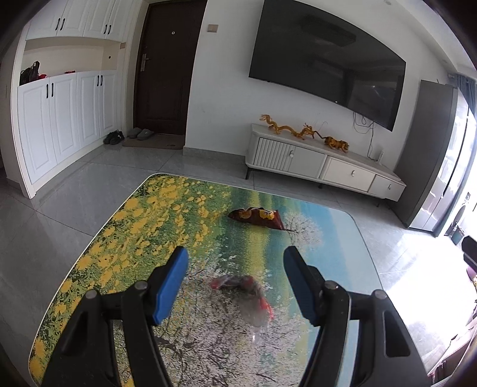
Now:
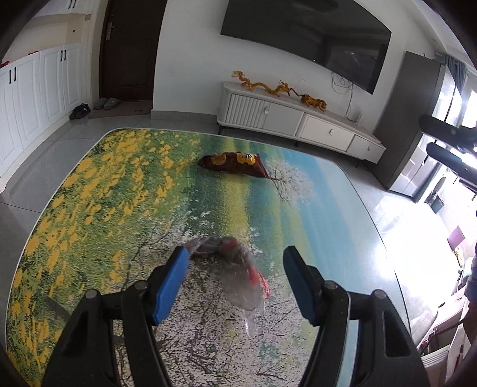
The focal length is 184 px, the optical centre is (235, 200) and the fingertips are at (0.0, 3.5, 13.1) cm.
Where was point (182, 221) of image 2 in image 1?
[215, 261]
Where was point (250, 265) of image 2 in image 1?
[261, 296]
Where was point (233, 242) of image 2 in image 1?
[251, 279]
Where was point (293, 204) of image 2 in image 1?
[302, 252]
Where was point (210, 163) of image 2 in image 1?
[238, 216]
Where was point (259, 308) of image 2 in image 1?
[265, 327]
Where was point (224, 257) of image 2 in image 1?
[243, 290]
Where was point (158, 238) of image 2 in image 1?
[196, 272]
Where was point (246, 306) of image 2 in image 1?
[255, 323]
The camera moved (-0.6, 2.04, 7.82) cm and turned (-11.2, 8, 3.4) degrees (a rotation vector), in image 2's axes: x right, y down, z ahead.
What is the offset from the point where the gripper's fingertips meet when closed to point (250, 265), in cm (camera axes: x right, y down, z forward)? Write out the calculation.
In image 1: (261, 296)
Lens distortion: too large to triangulate
Depth by eye ≈ 16.9 cm
Right of the camera ≈ 1.4 cm
Down from the camera ≈ 6.3 cm
Offset = (right, down, depth) − fingertips = (1.4, 6.3, 16.9) − (0.0, 3.5, 13.1) = (1.4, 2.8, 3.8) cm
Is that point where the fingertips would close? no
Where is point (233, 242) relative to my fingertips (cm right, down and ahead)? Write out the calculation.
In image 1: (251, 279)
Lens distortion: small
With the camera's turn undone = (251, 279) rotated by (11.2, -8, -3.4) degrees = (228, 239)
Shift in x = 228 − 233 = -5 px, too small to triangulate
Depth by eye ≈ 17.9 cm
Right of the camera = (x − centre x) × depth / focal length = (233 − 235) × 17.9 / 184 = -0.2 cm
Down from the camera = (y − centre y) × depth / focal length = (242 − 200) × 17.9 / 184 = 4.1 cm
Offset = (right, down, depth) − fingertips = (-0.2, 4.1, 17.9) − (0.0, 3.5, 13.1) = (-0.2, 0.6, 4.8) cm
Is that point where the fingertips would close? no
